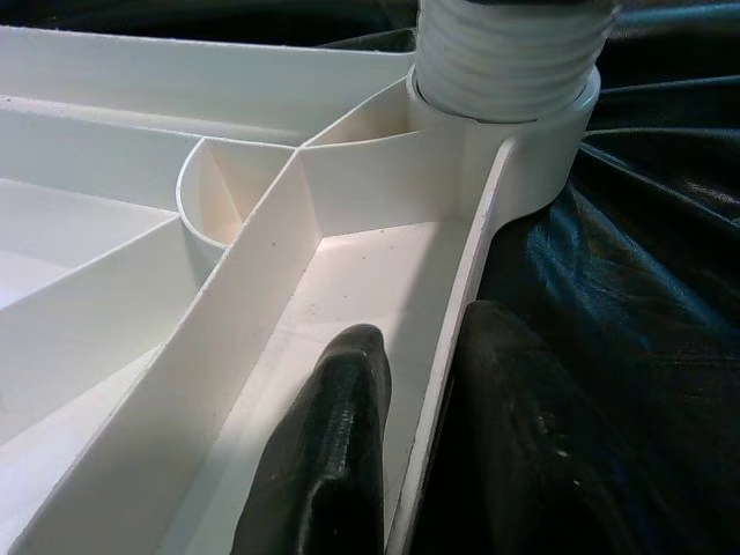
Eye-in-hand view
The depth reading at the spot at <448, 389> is 8.9 cm.
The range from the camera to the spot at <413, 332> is 13.8 cm.
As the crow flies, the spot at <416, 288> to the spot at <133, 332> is 8.8 cm.
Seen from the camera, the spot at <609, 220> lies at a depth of 16.2 cm.
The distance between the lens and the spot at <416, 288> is 15.0 cm.
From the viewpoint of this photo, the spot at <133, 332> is 14.2 cm away.
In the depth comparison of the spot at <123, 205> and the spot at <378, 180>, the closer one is the spot at <378, 180>.
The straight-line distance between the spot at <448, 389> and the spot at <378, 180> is 9.1 cm.
